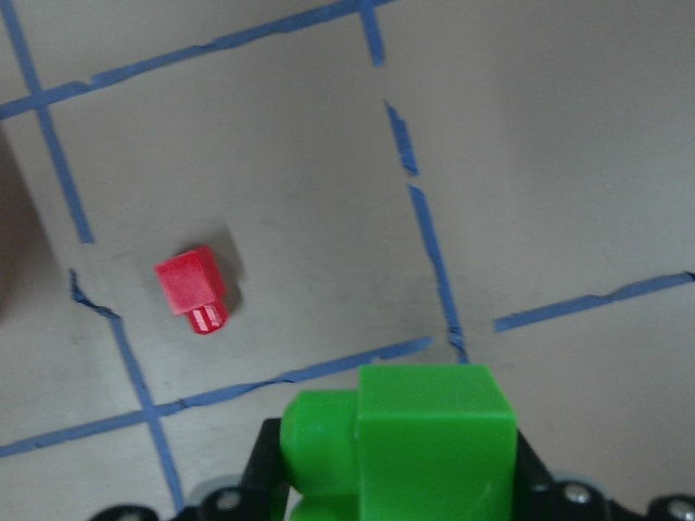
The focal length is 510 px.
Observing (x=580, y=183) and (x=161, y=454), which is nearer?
(x=580, y=183)

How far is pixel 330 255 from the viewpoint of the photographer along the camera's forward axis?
36.3 cm

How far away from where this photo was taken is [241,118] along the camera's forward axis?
13.80 inches

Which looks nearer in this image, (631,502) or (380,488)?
(380,488)

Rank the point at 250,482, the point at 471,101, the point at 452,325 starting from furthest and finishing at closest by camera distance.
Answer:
the point at 452,325, the point at 471,101, the point at 250,482

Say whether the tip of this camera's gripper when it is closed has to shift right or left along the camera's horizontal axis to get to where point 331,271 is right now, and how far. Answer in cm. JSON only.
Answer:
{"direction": "left", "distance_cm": 2.5}

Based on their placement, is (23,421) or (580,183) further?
(23,421)

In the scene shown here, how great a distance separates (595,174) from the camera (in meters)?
0.35

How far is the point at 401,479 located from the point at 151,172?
11.95 inches

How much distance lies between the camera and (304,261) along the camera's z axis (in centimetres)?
36.4

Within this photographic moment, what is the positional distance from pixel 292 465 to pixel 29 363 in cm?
33.8

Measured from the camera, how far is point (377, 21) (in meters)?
0.34

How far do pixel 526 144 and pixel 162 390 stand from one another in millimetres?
318

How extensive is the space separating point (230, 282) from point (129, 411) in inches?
5.05

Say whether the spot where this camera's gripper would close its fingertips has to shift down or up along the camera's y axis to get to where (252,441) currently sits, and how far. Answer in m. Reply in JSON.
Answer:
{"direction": "down", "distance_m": 0.080}

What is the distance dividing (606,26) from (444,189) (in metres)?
0.15

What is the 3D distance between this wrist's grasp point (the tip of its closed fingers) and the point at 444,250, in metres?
0.22

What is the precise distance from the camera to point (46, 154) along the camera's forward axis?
0.36 metres

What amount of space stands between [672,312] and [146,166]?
1.282ft

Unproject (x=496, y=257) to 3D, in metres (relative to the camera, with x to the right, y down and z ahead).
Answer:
(0.105, -0.002, 0.360)

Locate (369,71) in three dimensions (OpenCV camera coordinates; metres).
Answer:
(0.014, -0.129, 0.345)

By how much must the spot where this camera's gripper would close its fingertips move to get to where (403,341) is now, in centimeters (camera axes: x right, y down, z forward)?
(2.8, 0.2, 21.0)

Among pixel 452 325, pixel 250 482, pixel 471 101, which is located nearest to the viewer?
pixel 250 482

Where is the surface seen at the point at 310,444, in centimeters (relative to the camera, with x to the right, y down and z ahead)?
(-1.0, 4.6, 12.8)

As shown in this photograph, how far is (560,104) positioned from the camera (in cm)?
34.5

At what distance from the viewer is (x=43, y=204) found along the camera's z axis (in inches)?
14.24

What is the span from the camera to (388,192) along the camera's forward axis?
0.36 meters
